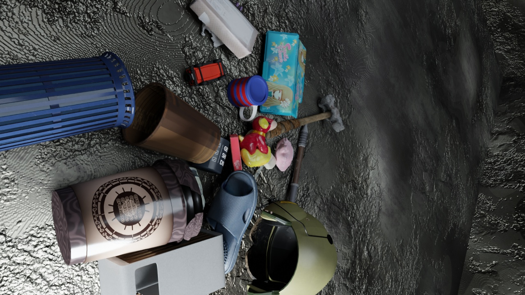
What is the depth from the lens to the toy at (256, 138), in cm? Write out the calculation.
Edges: (258, 116), (258, 167)
Real size across the view ≈ 13.2 cm
Apparent size = 167 - 116 = 51 px
Focal length ≈ 380 px
Depth = focal length × real size / apparent size = 380 × 13.2 / 51 = 98.4 cm
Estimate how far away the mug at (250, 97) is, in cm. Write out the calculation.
Edges: (247, 76), (247, 121)
Real size across the view ≈ 11.4 cm
Apparent size = 121 - 76 = 45 px
Depth = focal length × real size / apparent size = 380 × 11.4 / 45 = 96.3 cm
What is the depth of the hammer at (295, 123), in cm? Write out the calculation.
Edges: (265, 136), (338, 111)
Real size across the view ≈ 23.5 cm
Apparent size = √((338 - 265)² + (136 - 111)²) = 77 px
Depth = focal length × real size / apparent size = 380 × 23.5 / 77 = 116.0 cm
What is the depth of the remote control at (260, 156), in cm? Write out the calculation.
Edges: (244, 162), (276, 162)
Real size across the view ≈ 8.6 cm
Apparent size = 276 - 244 = 32 px
Depth = focal length × real size / apparent size = 380 × 8.6 / 32 = 102.1 cm
